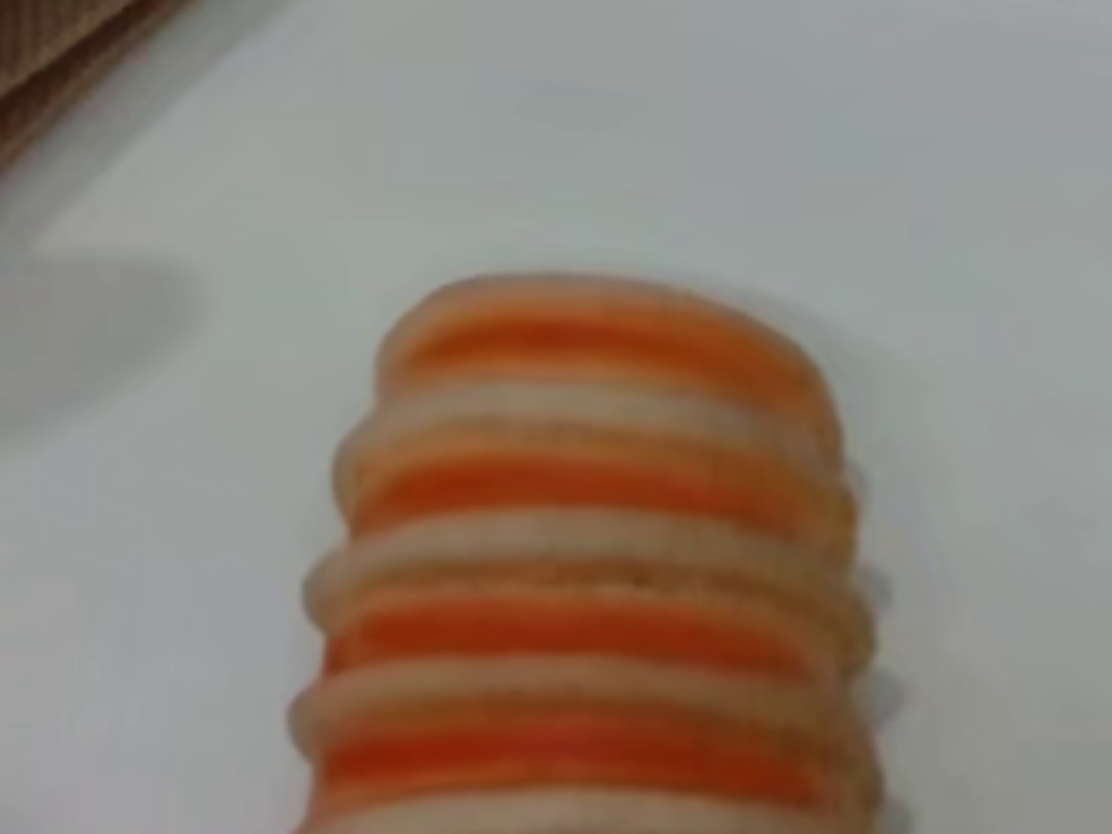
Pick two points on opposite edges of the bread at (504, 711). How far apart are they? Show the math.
True size ~ 6.0 cm
Endpoints: (296, 711), (866, 711)
Size in pixels = 866 - 296 = 570 px
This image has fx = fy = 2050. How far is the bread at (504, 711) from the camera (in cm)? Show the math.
Depth = focal length * true size / size in pixels = 2050 * 6.0 / 570 = 21.6 cm
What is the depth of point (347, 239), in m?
0.286
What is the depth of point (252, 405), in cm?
27.4
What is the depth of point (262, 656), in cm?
25.4
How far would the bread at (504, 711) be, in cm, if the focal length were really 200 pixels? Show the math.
Depth = focal length * true size / size in pixels = 200 * 6.0 / 570 = 2.1 cm
